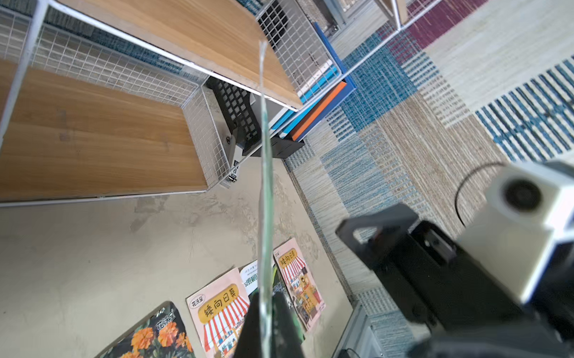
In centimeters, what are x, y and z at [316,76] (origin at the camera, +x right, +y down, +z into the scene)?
(6.3, -21.3, 52.3)

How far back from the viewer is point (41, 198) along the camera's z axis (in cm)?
25.5

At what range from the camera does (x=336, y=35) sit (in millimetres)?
759

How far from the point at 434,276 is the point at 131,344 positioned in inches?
12.86

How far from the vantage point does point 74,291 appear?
9.87 inches

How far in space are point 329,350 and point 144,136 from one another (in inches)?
22.53

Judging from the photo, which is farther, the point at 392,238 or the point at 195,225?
the point at 195,225

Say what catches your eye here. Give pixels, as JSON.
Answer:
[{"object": "seed bag", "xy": [265, 183]}]

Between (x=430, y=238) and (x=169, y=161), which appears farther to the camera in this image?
(x=169, y=161)

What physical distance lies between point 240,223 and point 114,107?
0.310 metres

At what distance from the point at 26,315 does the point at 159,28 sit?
0.282m

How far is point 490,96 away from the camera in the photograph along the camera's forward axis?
0.599m

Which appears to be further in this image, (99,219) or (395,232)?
(99,219)

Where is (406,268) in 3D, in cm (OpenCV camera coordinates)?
(10.5, 7.4, 22.4)

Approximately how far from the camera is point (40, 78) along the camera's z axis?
0.301 meters

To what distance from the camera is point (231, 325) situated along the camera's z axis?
38.6 cm

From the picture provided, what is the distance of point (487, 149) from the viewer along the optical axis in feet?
1.998

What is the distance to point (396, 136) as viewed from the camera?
705mm
